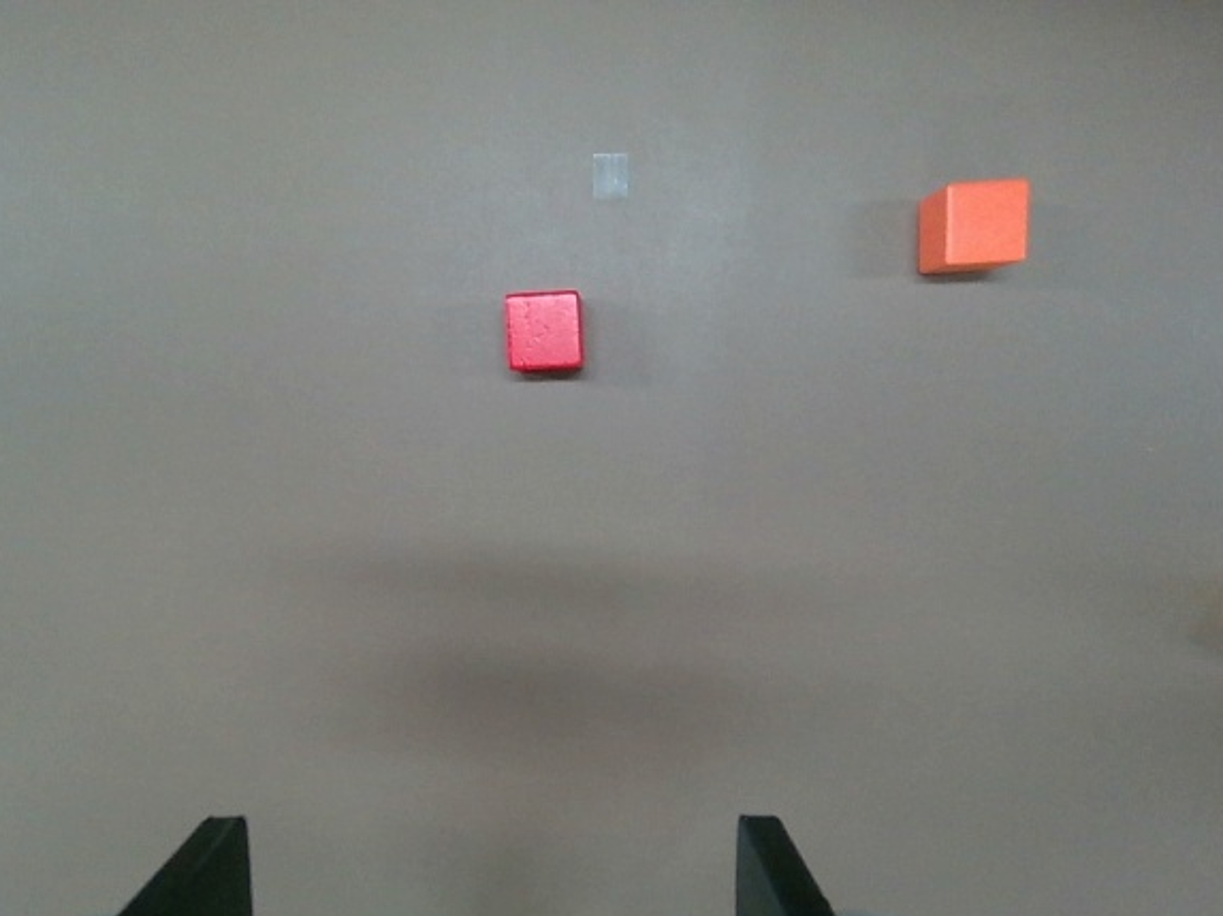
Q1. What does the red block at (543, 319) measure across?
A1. roughly 0.049 meters

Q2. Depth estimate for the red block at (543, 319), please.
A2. roughly 0.538 meters

